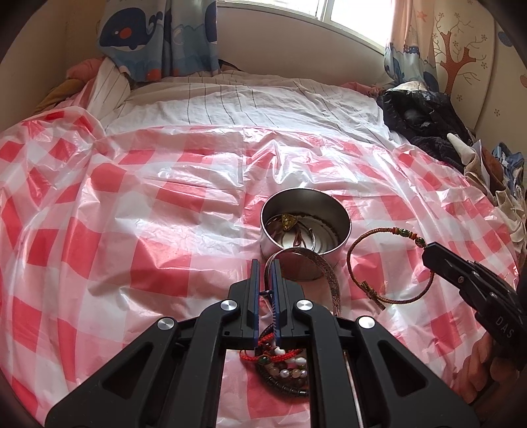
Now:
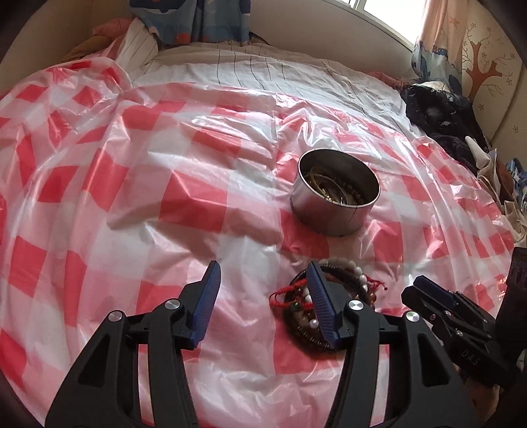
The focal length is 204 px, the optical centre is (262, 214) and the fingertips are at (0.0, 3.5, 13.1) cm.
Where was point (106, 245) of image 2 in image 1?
[90, 310]
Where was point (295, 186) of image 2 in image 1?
[260, 236]
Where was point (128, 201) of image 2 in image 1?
[104, 269]
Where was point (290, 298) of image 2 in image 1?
[260, 352]
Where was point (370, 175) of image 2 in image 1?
[341, 209]
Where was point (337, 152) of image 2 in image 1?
[304, 190]
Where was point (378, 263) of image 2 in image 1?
[355, 301]
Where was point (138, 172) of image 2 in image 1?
[109, 239]
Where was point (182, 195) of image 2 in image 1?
[148, 264]
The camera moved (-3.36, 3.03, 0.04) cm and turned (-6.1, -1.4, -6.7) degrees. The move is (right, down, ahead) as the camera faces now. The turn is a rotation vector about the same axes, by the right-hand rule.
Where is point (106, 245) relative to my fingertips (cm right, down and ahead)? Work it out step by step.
In image 1: (90, 310)
Lens distortion: too large to triangulate
Estimated depth ~ 13.1 cm
Right of the camera ~ -12.9 cm
Down from the camera ~ 2.6 cm
Offset = (right, down, depth) - fingertips = (-12.9, 2.6, 13.1) - (0.0, 3.5, 13.1) = (-12.9, -0.9, 0.0) cm
Is that point where the fingertips would close? no
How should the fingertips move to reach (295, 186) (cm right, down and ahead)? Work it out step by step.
In image 1: (260, 236)
Lens distortion: small
Corrected for the turn = (260, 236) rotated by (6.1, 1.4, 6.7) degrees = (264, 214)
Shift in x = 264 - 295 = -31 px
Pixels from centre = 264 - 262 = 2 px
Depth = (focal length * move right - pixels from centre * move ahead) / shift = (204 * (-3.36) - 2 * 0.04) / (-31) = (-685.44 - 0.08) / (-31) = -685.52 / (-31) = 22.1 cm
Right of the camera = (x - centre x) * depth / focal length = (295 - 262) * 22.1 / 204 = 3.6 cm
Down from the camera = (y - centre y) * depth / focal length = (186 - 214) * 22.1 / 204 = -3.0 cm
Offset = (right, down, depth) - fingertips = (3.6, -3.0, 22.1) - (0.0, 3.5, 13.1) = (3.6, -6.5, 9.0) cm
Is that point where the fingertips would close? no
